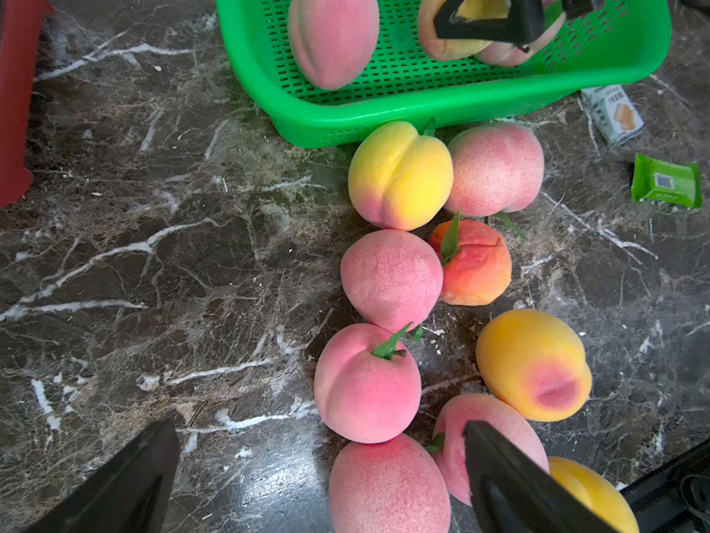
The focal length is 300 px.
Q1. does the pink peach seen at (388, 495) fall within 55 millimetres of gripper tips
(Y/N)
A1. N

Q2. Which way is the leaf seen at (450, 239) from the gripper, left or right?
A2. right

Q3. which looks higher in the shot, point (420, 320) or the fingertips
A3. point (420, 320)

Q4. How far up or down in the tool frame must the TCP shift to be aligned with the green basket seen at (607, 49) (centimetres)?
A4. up by 13.1 centimetres

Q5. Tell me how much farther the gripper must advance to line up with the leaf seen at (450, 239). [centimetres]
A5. 16.1 centimetres

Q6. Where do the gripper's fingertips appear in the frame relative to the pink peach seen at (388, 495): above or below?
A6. above

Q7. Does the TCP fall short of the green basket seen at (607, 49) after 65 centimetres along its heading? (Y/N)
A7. N

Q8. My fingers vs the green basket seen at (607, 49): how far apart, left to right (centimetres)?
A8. right by 27.4 centimetres

